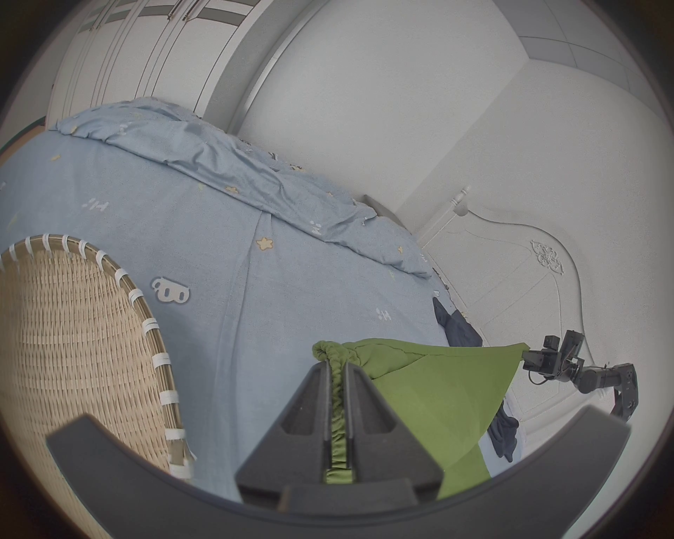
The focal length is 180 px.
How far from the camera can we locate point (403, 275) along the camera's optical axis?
0.68 metres

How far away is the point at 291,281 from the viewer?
313 millimetres

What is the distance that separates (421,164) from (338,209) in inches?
53.58

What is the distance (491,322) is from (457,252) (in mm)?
473

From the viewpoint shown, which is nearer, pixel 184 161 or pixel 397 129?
pixel 184 161

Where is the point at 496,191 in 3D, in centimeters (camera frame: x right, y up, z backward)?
(102.7, 50.2, -88.1)

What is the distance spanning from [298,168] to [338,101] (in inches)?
32.58

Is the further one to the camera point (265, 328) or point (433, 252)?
point (433, 252)

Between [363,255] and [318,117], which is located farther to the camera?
[318,117]

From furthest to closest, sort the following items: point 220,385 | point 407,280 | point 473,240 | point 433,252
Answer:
point 433,252 > point 473,240 > point 407,280 > point 220,385

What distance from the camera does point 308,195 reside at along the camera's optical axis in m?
0.48

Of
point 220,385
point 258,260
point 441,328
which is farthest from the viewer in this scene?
point 441,328

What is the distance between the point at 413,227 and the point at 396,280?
1.06 metres

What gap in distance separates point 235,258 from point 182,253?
82 mm

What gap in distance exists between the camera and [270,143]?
112.5cm

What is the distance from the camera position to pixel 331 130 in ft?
3.73

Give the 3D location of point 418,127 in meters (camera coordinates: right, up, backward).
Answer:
(0.673, 1.162, -1.180)

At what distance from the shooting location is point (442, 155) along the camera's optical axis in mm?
1361

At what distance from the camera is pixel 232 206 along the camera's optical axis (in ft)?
1.14

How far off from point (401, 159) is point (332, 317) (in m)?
1.57

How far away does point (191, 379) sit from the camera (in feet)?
0.43

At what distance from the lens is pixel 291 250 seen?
374mm

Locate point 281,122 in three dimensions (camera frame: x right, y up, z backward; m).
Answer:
(-0.391, 1.034, -1.040)
